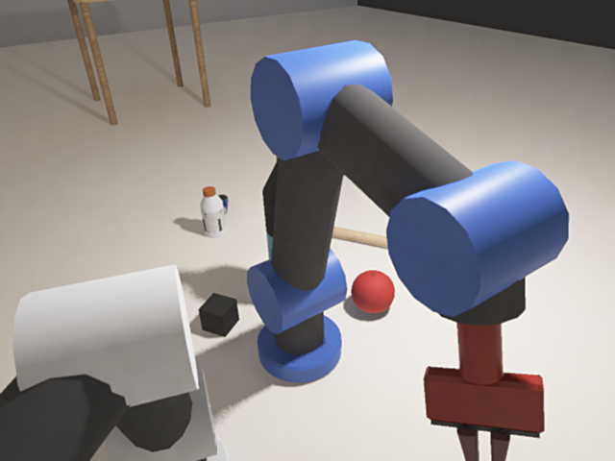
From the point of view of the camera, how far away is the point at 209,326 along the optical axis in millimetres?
871

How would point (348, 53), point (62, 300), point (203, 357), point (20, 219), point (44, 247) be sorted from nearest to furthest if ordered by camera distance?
point (62, 300) → point (348, 53) → point (203, 357) → point (44, 247) → point (20, 219)

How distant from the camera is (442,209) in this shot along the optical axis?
0.38 metres

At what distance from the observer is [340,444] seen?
2.238 ft

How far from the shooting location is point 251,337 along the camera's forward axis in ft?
2.84

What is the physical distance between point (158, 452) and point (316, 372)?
30.2 cm

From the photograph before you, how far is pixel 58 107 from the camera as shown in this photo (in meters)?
2.09

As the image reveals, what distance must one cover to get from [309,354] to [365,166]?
41.4 cm

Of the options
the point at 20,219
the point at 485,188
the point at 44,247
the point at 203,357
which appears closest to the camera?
the point at 485,188

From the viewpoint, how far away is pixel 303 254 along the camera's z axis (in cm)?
65.1

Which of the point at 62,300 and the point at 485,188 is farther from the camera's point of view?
the point at 485,188

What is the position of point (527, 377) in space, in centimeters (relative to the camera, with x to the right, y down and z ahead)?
(21.1, 14.2, 46.5)

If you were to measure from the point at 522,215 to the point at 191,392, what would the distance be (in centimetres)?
39.1

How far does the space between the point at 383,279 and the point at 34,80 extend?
2411 mm

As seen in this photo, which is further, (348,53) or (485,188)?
(348,53)

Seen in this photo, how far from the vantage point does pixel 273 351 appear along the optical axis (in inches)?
31.10

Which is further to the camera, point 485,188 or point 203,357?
point 203,357

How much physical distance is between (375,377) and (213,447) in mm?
322

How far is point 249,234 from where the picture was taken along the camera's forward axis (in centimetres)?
116.1

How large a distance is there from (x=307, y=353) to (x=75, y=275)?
57.4 centimetres

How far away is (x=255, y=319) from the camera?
90.7 centimetres

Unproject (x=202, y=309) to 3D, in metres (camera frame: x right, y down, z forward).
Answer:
(-0.187, 0.141, 0.859)

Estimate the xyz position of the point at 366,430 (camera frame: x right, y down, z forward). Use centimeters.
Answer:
(8.5, 28.9, 69.9)
